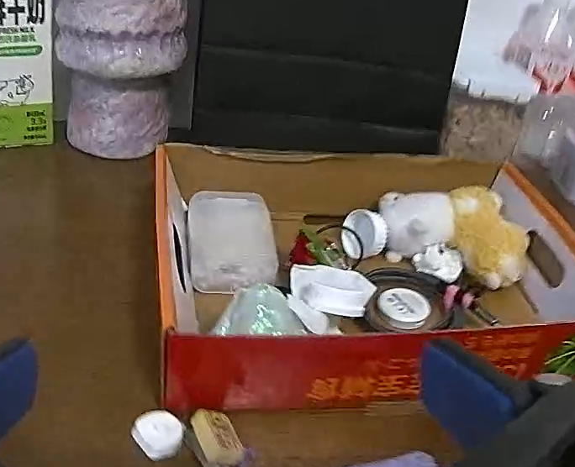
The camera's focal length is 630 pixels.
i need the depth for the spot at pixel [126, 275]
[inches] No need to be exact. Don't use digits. Nineteen inches
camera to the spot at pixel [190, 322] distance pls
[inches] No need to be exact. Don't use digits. Fifteen inches
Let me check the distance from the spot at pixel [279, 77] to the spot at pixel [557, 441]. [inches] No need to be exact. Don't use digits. Twenty-one inches
